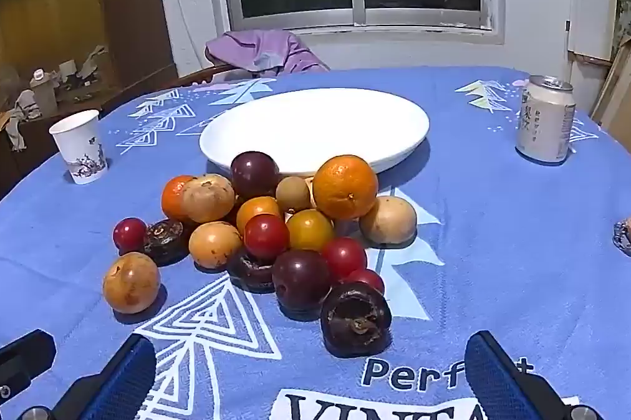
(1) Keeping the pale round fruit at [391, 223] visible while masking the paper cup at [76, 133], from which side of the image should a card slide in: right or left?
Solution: left
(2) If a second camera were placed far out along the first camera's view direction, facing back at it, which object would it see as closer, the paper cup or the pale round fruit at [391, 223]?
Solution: the paper cup
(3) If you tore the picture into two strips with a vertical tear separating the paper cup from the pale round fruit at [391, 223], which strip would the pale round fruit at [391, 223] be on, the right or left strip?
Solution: right
